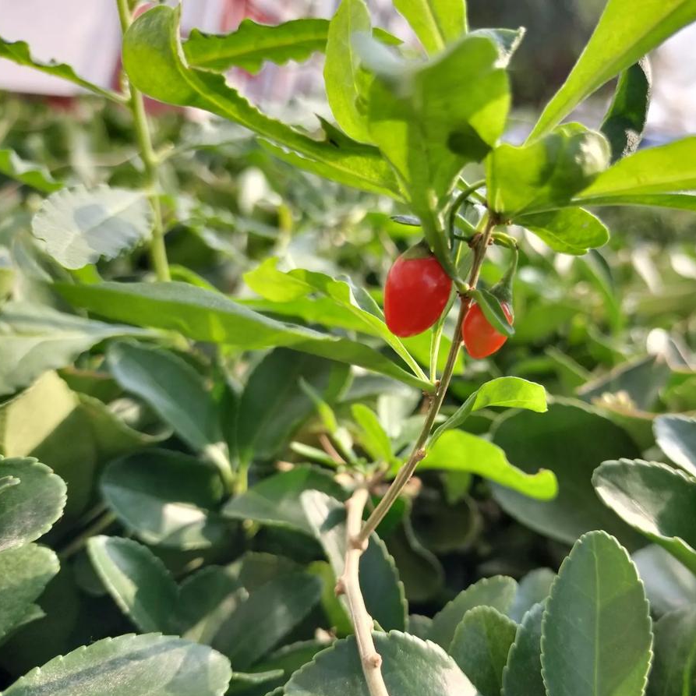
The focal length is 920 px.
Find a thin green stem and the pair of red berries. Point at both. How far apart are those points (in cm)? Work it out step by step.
Thin green stem: pixel (438, 393), depth ≈ 14.2 cm
Pair of red berries: pixel (429, 302), depth ≈ 14.2 cm
Gap in the image plane ≈ 1.4 cm
Depth gap = 14.2 − 14.2 = 0.0 cm
Total distance = √(gap in the image plane² + depth gap²) = √(1.4² + 0.0²) = 1.4 cm
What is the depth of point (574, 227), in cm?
14.1
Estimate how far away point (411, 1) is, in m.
0.137
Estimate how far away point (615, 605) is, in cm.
15.1
